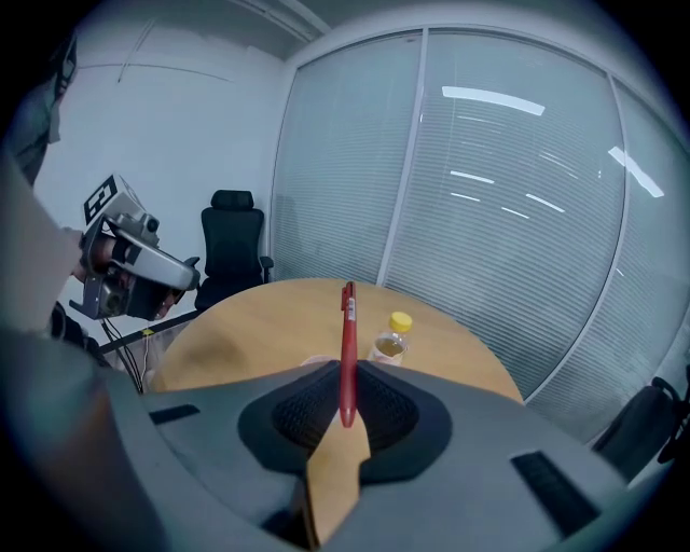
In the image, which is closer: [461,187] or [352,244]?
[461,187]

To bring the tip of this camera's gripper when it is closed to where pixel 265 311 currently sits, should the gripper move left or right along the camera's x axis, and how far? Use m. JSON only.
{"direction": "left", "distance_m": 0.259}

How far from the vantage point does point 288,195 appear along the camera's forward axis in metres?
1.14

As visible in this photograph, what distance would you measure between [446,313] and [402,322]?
61.7 cm

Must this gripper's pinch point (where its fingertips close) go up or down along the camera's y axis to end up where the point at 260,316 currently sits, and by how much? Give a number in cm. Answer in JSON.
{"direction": "down", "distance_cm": 5.8}

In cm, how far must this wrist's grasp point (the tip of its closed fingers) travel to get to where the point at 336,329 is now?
38.9

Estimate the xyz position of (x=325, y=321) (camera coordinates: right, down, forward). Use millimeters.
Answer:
(-71, 132, 509)

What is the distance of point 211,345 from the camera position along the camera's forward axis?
320 millimetres

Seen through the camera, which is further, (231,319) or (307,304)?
(307,304)

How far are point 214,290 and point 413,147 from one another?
1.54 meters

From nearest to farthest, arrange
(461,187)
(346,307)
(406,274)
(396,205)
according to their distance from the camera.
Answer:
(346,307), (461,187), (396,205), (406,274)

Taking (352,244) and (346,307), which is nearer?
(346,307)

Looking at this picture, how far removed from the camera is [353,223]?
2.978 ft

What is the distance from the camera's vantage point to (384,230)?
2.677ft

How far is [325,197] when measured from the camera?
96.5 centimetres

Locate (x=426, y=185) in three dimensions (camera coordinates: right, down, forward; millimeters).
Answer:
(367, -439, 646)

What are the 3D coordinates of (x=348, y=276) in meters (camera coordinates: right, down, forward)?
(0.011, -0.026, 1.016)

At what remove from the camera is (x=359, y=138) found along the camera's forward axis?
29.05 inches

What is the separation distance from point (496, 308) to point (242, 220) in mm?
1814

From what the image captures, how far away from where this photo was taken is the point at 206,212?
1.02m

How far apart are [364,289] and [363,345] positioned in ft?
1.24

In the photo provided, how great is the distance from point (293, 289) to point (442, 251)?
0.69m

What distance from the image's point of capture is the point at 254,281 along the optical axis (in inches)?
49.48

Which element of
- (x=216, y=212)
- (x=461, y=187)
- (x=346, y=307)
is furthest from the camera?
(x=216, y=212)

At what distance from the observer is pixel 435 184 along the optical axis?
24.58 inches

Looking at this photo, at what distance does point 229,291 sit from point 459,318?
1.48 meters

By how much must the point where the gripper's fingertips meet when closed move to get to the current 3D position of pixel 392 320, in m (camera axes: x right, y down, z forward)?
(0.091, 0.020, 0.180)
